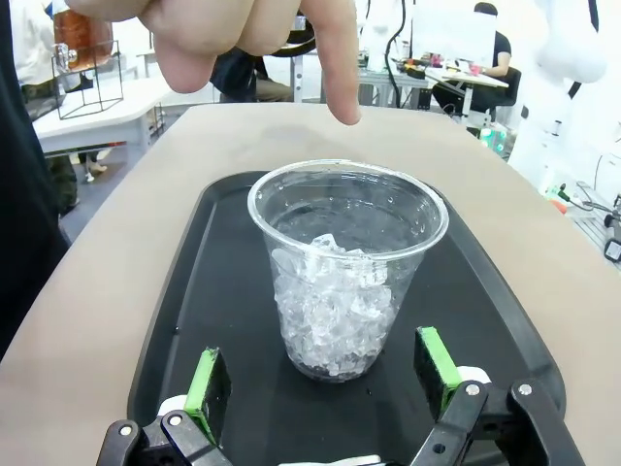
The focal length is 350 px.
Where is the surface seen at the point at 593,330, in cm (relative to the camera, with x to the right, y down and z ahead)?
(24.3, 6.9, 23.8)

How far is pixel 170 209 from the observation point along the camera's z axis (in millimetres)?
346

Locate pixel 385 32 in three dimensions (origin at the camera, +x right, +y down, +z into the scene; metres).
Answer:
(0.445, -1.468, 1.997)

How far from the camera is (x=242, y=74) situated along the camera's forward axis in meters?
1.745

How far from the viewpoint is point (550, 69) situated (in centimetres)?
52.4

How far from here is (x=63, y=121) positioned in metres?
0.643

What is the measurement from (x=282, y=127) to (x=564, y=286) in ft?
1.594

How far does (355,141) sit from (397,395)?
429mm

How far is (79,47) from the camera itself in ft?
1.848

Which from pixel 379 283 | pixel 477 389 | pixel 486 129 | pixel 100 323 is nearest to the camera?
pixel 477 389

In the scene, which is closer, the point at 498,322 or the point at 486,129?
the point at 498,322

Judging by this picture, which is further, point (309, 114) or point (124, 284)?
point (309, 114)

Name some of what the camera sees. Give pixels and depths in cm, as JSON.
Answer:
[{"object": "cup", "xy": [347, 281], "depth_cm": 14.5}]

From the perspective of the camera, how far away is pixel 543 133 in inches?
23.24

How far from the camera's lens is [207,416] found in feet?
0.327

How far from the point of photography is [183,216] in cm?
33.8

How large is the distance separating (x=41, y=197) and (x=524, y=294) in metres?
0.524

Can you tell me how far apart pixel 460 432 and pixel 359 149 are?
1.548 feet
